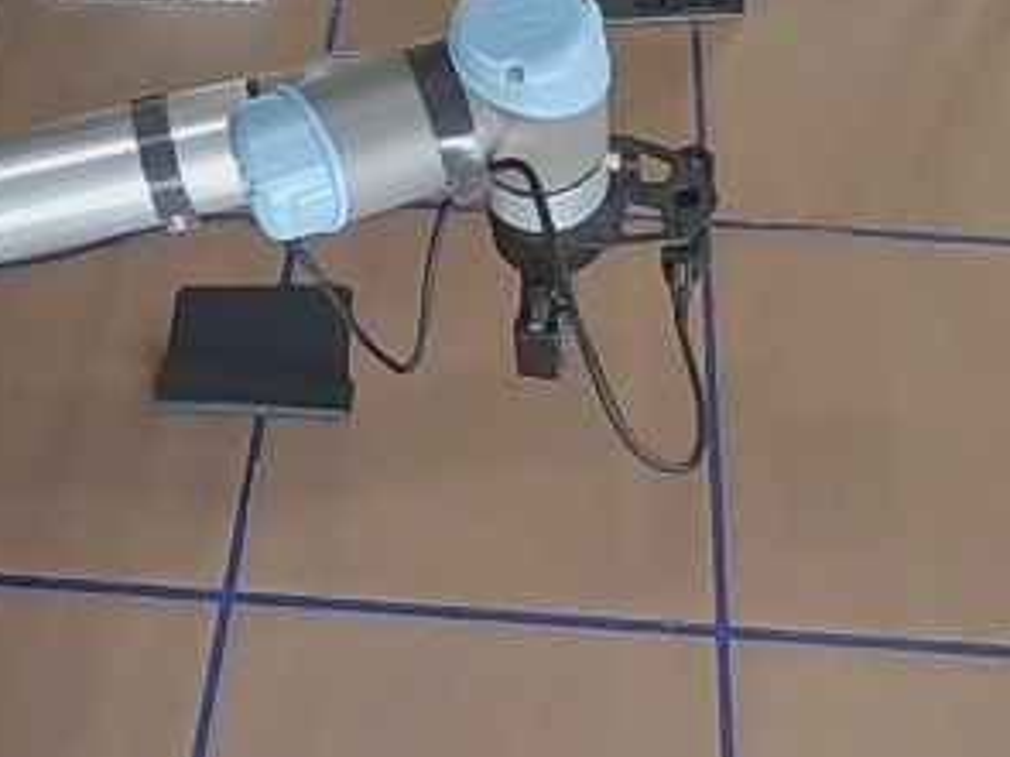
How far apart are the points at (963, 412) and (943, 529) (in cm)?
11.5
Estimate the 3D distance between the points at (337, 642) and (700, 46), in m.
0.740
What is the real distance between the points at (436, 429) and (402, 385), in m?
0.054
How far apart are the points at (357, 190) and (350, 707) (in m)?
0.520
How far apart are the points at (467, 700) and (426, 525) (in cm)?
14.6
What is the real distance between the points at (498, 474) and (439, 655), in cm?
16.2
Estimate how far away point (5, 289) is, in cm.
119.0
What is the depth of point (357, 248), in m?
1.224
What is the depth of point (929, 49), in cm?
137.1
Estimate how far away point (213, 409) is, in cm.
111.7
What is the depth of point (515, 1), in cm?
61.2
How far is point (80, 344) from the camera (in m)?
1.157
